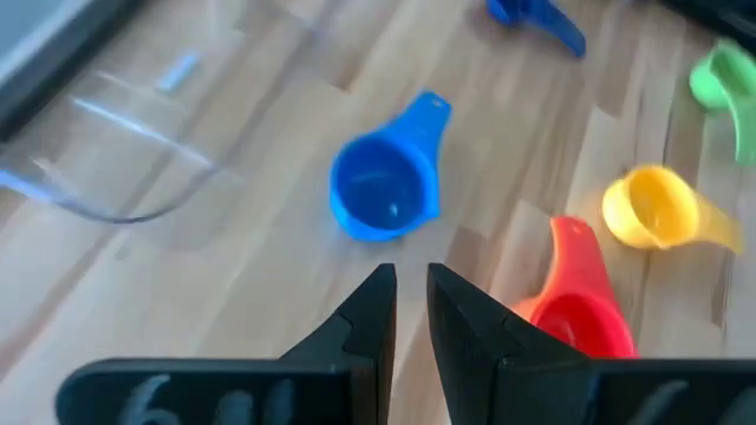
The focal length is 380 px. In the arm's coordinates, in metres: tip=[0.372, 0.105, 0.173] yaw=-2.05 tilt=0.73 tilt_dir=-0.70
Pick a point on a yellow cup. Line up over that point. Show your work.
Yellow cup: at (659, 216)
Spot straight below the gripper: (346, 329)
Offset right in the picture ≈ 0.282 m
Offset up in the picture ≈ 0.101 m
Picture right, in the arm's axes = (cos(yaw), sin(yaw)) = (cos(-2.05), sin(-2.05)) = (-0.461, -0.887)
Picture up, in the arm's axes = (-sin(yaw), cos(yaw)) = (0.887, -0.461)
Move = offset right · picture right + offset up · picture up = 0.282 · (-0.461, -0.887) + 0.101 · (0.887, -0.461) = (-0.040, -0.297) m
New position = tip + move = (0.372, 0.105) + (-0.040, -0.297) = (0.332, -0.192) m
Length of the move = √((-0.040)² + (-0.297)²) = 0.300 m
Lined up before the move (within 0.02 m)? 0.300 ≥ 0.02, so no
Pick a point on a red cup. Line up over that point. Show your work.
Red cup: at (573, 312)
Spot straight below the gripper: (346, 329)
Offset right in the picture ≈ 0.164 m
Offset up in the picture ≈ 0.011 m
Picture right, in the arm's axes = (cos(yaw), sin(yaw)) = (cos(-2.05), sin(-2.05)) = (-0.461, -0.887)
Picture up, in the arm's axes = (-sin(yaw), cos(yaw)) = (0.887, -0.461)
Move = offset right · picture right + offset up · picture up = 0.164 · (-0.461, -0.887) + 0.011 · (0.887, -0.461) = (-0.066, -0.151) m
New position = tip + move = (0.372, 0.105) + (-0.066, -0.151) = (0.306, -0.046) m
Length of the move = √((-0.066)² + (-0.151)²) = 0.165 m
Lined up before the move (within 0.02 m)? 0.165 ≥ 0.02, so no
